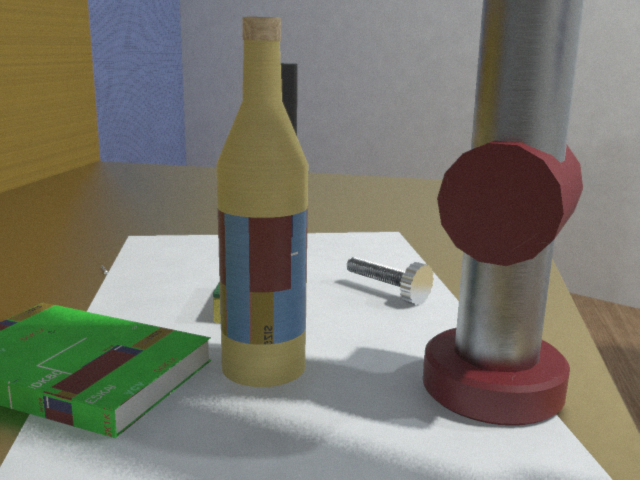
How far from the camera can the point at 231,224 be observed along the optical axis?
52.2cm

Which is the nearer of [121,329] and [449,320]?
[121,329]

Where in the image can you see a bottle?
(262,224)

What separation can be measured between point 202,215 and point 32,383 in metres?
0.618

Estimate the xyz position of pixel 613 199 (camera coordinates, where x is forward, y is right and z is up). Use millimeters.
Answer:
(2879, 1300, 179)

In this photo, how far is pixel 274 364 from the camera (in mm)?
552

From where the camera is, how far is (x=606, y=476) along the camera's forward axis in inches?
17.67

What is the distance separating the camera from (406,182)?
1408 mm

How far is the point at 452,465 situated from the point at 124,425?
244 millimetres

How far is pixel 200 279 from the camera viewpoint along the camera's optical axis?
0.806 m

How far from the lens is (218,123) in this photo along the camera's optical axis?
427.2 cm

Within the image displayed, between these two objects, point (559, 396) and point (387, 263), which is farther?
point (387, 263)

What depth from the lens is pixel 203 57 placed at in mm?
4224

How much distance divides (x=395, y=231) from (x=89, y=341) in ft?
1.863

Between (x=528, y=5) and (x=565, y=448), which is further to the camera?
(x=565, y=448)

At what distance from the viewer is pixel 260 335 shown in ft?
1.779

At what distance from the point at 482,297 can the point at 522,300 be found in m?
0.030

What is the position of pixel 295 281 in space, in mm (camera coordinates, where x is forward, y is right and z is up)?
(543, -20, -35)
